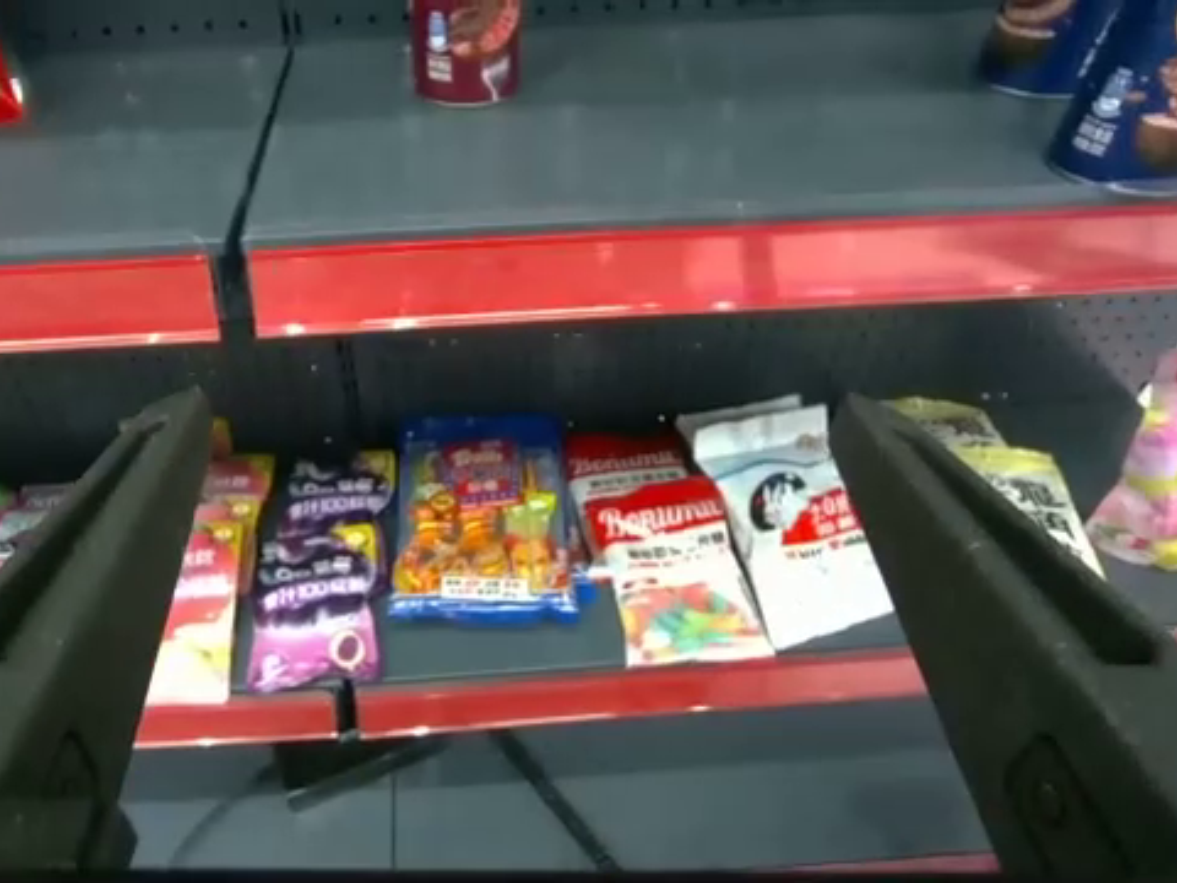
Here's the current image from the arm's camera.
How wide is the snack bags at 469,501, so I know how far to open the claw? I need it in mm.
148
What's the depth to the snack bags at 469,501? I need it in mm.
742
